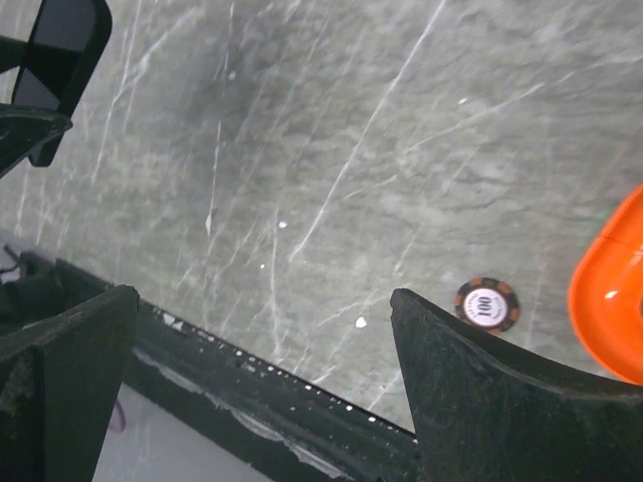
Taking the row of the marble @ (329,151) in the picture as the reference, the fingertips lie below it.
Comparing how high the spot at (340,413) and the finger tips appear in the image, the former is lower.
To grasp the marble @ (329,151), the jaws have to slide right.
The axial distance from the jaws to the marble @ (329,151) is 198 mm.
